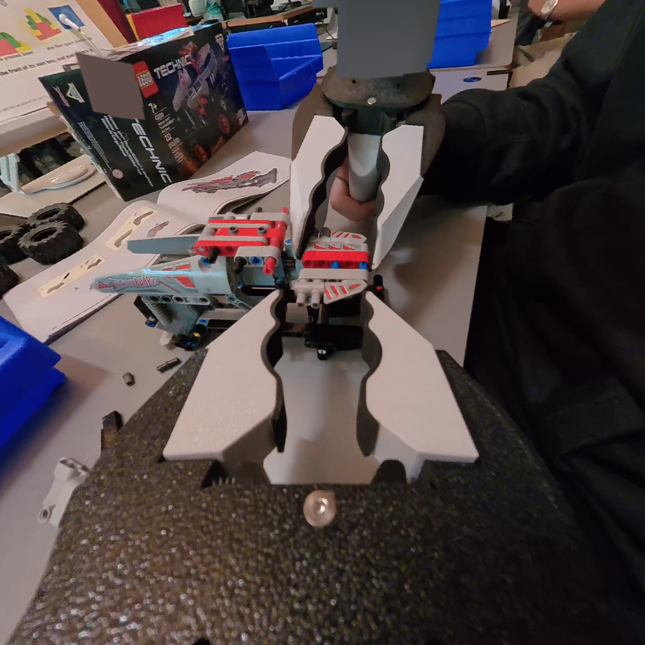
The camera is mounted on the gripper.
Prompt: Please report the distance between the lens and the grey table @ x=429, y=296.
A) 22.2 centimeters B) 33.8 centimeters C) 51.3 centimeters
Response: A

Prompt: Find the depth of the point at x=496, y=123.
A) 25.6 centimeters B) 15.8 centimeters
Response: A

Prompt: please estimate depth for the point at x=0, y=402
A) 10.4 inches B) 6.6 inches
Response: B

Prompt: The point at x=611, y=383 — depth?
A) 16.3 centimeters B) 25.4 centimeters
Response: A

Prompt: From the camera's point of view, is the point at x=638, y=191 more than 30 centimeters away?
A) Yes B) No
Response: B

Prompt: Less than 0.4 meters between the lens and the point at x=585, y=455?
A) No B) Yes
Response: B

